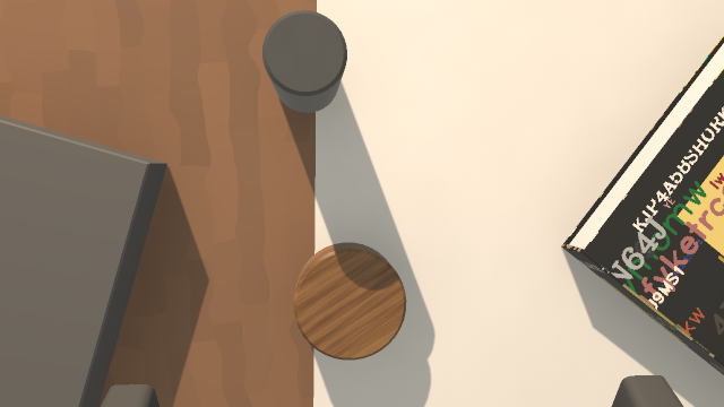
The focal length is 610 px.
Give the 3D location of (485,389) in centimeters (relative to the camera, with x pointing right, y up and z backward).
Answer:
(5.7, -8.6, -28.0)

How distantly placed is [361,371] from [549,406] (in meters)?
0.090

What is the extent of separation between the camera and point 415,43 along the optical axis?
269 millimetres

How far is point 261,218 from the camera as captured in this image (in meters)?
0.269

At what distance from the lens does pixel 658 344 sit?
0.286 meters

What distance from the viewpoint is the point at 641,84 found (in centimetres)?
27.8

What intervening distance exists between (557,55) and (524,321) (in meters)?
0.121

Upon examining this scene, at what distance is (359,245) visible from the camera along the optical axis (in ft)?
0.859

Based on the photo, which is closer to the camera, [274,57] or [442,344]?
[274,57]

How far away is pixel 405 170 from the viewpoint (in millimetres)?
272

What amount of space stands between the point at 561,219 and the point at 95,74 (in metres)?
0.215

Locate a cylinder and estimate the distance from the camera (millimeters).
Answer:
(348, 301), 249 millimeters

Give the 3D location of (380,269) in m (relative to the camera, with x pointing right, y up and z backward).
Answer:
(0.008, -0.027, -0.250)

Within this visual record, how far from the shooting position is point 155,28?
260 mm

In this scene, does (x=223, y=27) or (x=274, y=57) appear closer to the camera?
(x=274, y=57)

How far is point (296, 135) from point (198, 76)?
4.9cm

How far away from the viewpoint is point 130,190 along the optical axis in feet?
0.769

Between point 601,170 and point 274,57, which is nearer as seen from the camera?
point 274,57
